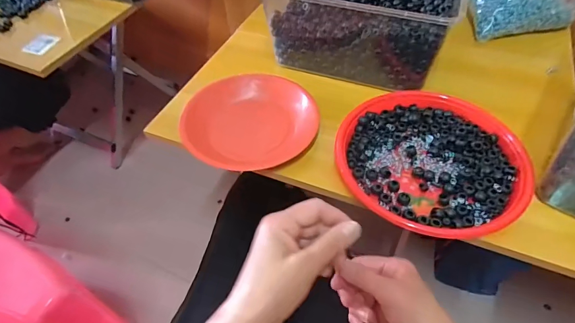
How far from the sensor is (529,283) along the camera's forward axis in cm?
84.7

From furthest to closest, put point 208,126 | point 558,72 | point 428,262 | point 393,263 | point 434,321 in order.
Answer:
1. point 428,262
2. point 558,72
3. point 208,126
4. point 393,263
5. point 434,321

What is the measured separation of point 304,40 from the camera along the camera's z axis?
0.57 meters

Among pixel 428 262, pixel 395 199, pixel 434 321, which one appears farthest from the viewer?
pixel 428 262

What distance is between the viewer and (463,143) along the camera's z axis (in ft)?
1.62

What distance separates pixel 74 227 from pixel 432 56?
1016 mm

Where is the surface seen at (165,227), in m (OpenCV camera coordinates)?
(-0.388, 0.208, 1.174)

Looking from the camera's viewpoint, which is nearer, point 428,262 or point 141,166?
point 428,262

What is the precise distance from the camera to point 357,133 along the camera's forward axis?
52.1 centimetres

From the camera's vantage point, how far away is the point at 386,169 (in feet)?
1.59

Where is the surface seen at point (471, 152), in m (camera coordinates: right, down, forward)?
(0.243, -0.012, 0.490)

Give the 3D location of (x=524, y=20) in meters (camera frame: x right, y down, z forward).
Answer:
(0.412, -0.244, 0.644)

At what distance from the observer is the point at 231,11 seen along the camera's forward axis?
1080mm

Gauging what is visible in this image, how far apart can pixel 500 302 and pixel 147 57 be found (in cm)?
129.7

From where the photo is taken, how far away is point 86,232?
1.06 metres

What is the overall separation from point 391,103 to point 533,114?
0.21m

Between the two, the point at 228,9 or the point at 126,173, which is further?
the point at 126,173

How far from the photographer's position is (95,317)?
2.111ft

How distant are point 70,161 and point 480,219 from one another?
1.17 metres

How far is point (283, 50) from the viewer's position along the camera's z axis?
0.60 meters

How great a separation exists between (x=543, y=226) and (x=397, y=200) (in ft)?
0.59

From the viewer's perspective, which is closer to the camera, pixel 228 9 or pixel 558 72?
pixel 558 72

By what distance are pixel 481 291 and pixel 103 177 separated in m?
1.11
